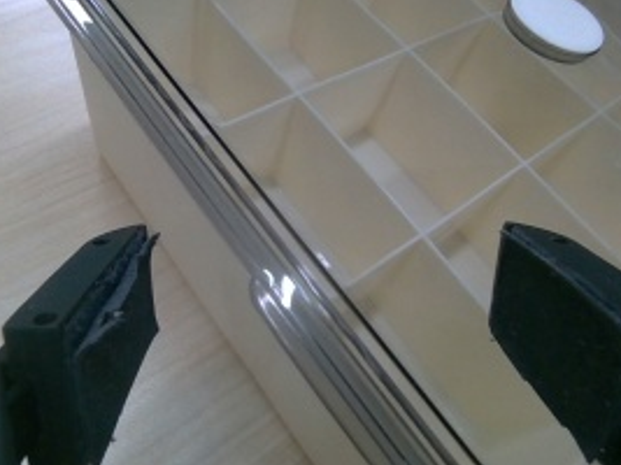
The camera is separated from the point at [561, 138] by 20.0 centimetres.
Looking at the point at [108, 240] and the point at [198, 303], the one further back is the point at [198, 303].
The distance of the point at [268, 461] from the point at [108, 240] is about 10.2 centimetres.
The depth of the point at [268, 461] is 16.0 centimetres.
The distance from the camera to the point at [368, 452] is 9.3 centimetres.
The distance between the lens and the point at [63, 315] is 6.6 centimetres.
